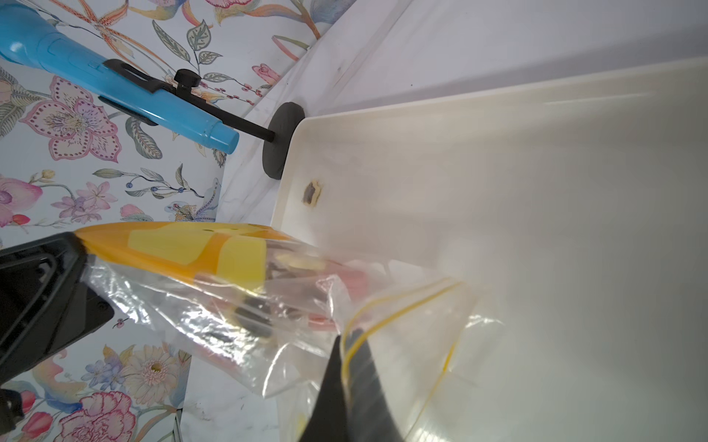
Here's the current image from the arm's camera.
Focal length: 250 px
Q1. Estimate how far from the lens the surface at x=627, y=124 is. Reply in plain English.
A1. The camera sees the surface at x=627, y=124 at a depth of 9.8cm.

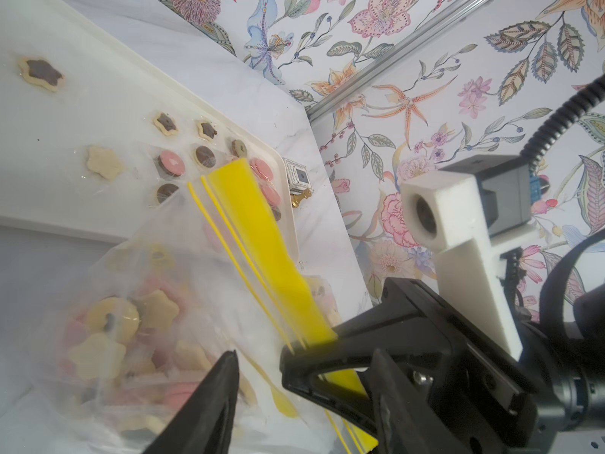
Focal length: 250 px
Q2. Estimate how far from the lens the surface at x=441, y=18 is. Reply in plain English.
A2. The camera sees the surface at x=441, y=18 at a depth of 64.9cm.

